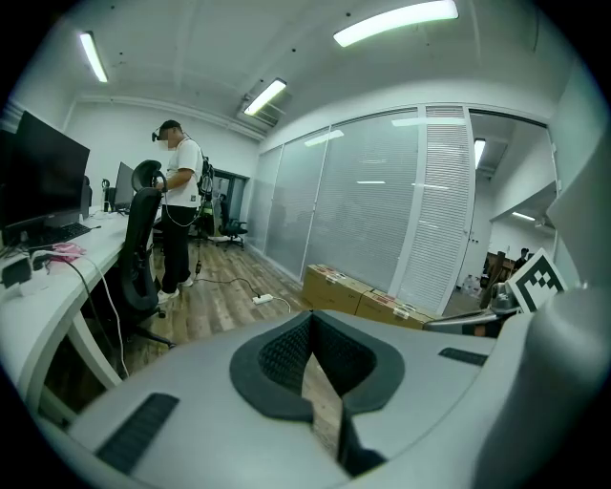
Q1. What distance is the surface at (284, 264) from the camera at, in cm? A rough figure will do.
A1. 239 cm

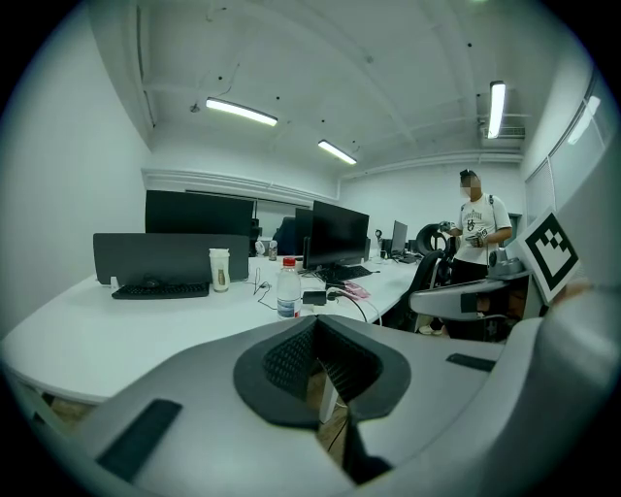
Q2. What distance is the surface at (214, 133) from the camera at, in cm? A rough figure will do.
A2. 225 cm

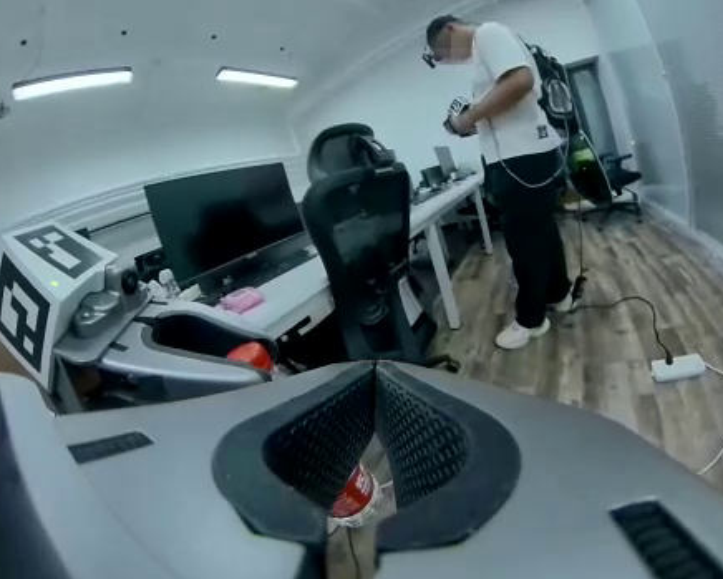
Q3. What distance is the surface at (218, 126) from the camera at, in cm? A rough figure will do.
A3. 299 cm

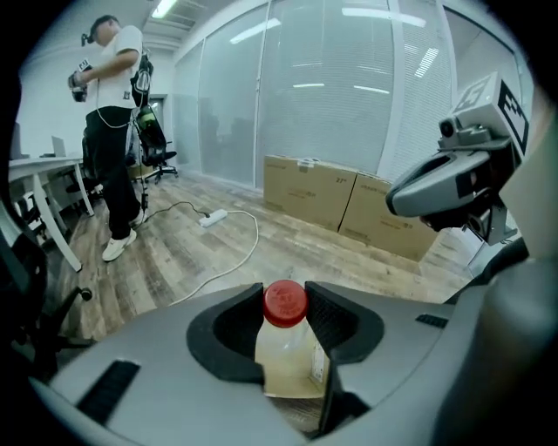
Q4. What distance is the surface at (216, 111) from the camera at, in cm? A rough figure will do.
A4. 129 cm

